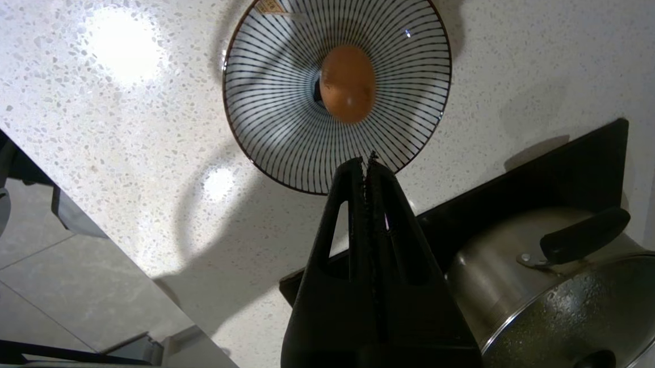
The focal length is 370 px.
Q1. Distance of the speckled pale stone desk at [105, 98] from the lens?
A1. Approximately 27.6 centimetres.

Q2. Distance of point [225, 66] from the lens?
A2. Approximately 27.1 centimetres.

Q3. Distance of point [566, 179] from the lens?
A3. Approximately 42.0 centimetres.

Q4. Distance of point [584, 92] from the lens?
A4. Approximately 37.8 centimetres.

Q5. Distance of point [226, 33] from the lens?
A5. Approximately 27.6 centimetres.

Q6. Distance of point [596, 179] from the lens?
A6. Approximately 43.3 centimetres.

